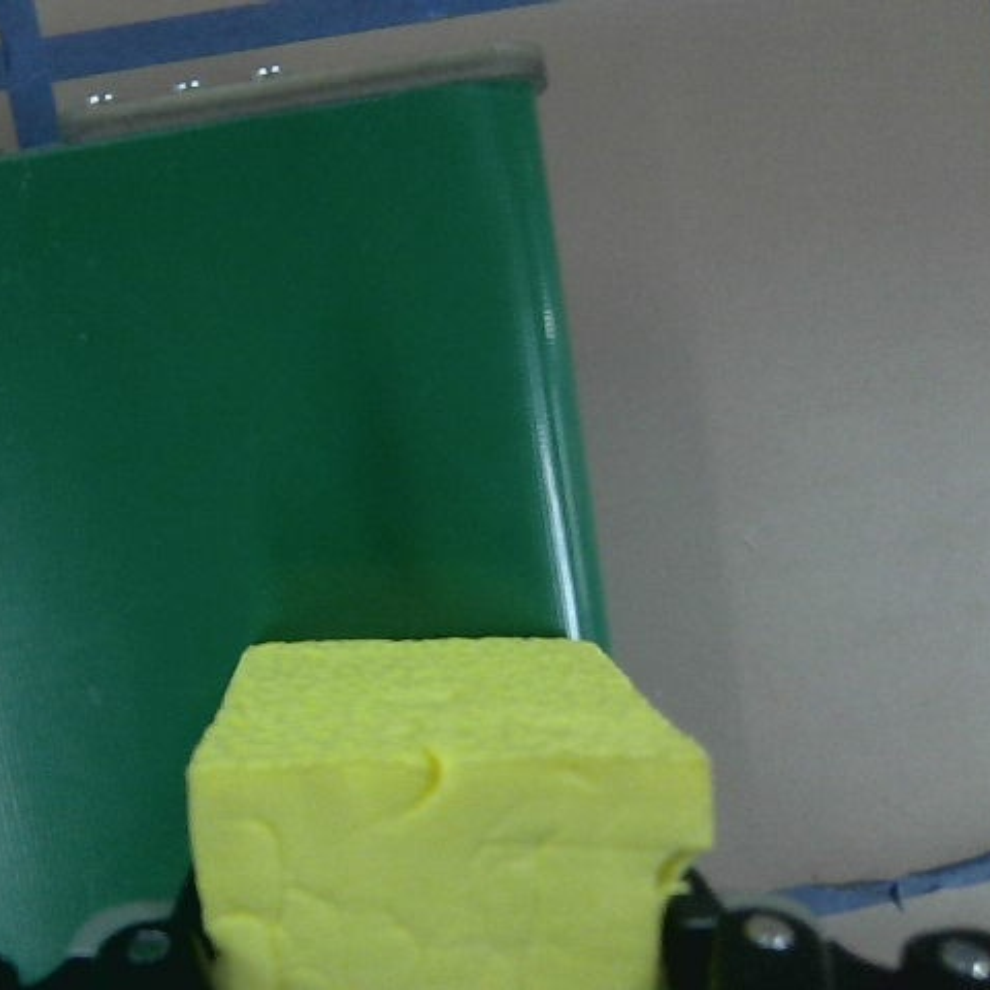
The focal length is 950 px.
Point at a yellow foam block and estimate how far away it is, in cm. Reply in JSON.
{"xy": [434, 813], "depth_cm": 10.9}
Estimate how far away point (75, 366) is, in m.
0.15
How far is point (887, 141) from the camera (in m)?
0.23
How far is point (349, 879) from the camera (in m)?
0.11
